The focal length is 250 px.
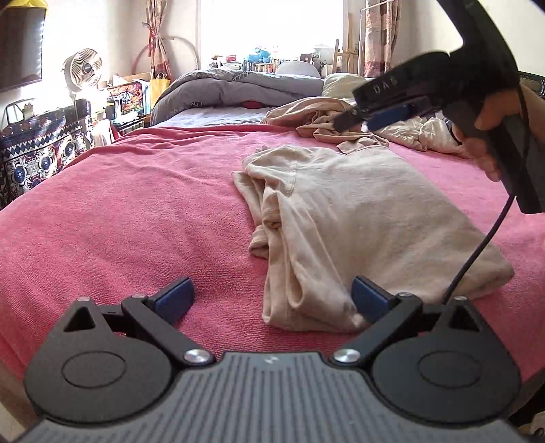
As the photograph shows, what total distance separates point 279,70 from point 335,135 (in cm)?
160.8

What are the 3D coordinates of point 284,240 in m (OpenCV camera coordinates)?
(0.006, 0.011, 0.160)

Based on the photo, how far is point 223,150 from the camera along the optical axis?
1.396 ft

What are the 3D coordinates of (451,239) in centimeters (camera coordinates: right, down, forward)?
(12.5, 1.2, 14.9)

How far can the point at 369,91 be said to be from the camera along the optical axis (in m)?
0.168

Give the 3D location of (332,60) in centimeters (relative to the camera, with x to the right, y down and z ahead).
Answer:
(59.3, -164.1, 215.2)

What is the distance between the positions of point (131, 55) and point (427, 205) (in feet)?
9.584

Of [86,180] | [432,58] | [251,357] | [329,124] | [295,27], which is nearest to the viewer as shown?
[251,357]

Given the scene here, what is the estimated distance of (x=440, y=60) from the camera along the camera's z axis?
0.412 feet

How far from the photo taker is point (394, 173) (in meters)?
0.213

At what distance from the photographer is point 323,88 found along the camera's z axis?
1.005 metres

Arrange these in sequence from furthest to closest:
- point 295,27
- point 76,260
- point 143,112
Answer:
point 295,27, point 143,112, point 76,260

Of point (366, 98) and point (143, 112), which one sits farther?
point (143, 112)

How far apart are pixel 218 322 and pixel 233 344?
0.052 feet

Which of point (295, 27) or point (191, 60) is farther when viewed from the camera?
point (295, 27)

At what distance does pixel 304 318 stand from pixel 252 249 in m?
0.067

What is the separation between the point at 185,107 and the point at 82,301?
3.596ft

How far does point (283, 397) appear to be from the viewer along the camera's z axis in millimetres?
47

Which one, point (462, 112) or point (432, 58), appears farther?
point (462, 112)

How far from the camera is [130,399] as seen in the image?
0.130ft

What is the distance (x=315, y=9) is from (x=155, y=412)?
11.806 ft

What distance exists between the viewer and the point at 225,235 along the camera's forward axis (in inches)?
7.42

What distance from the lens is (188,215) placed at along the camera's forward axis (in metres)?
0.212
